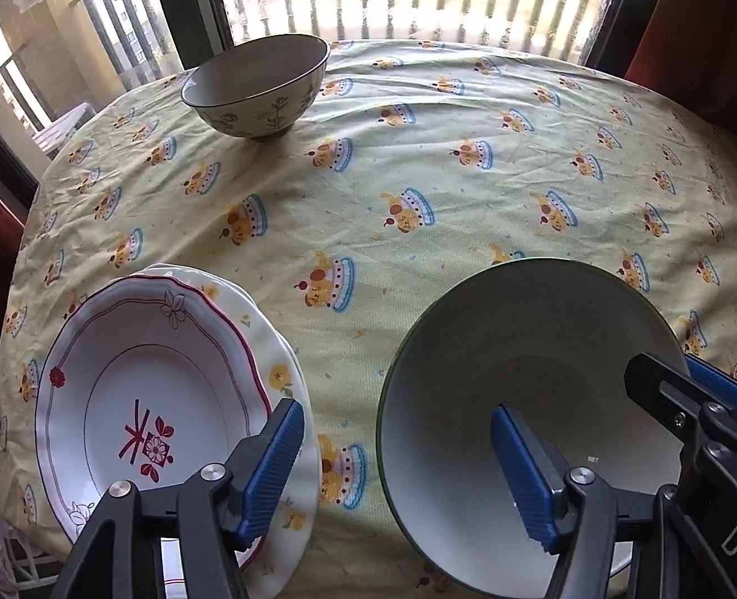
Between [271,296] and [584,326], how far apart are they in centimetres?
17.2

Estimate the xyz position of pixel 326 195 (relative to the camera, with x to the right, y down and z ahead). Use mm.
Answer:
(-31, -75, 240)

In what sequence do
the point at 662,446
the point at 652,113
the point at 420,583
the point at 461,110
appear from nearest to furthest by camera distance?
the point at 662,446, the point at 420,583, the point at 461,110, the point at 652,113

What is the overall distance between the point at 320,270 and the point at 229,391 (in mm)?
98

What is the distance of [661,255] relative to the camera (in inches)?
8.40

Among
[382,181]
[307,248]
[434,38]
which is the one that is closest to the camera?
[307,248]

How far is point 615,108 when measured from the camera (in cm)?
30.3

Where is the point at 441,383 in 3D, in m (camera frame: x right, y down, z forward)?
(0.026, 0.030, 0.119)

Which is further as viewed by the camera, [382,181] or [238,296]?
[382,181]

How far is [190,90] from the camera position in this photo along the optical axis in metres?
0.219

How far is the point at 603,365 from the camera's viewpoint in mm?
118

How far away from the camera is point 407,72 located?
0.310m

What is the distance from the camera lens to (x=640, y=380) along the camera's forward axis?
95mm

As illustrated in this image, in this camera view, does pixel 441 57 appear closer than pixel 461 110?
No

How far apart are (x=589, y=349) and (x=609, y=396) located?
0.024m

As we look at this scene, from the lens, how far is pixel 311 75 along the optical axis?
20.8 centimetres

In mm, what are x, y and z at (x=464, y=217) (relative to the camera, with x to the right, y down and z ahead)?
(66, -58, 229)

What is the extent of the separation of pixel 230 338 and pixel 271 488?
8.0cm

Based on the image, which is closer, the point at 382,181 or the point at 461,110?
the point at 382,181

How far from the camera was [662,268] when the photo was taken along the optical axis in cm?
20.9

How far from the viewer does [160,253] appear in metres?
0.227

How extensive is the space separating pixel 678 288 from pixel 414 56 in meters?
0.368

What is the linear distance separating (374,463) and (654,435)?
138 millimetres
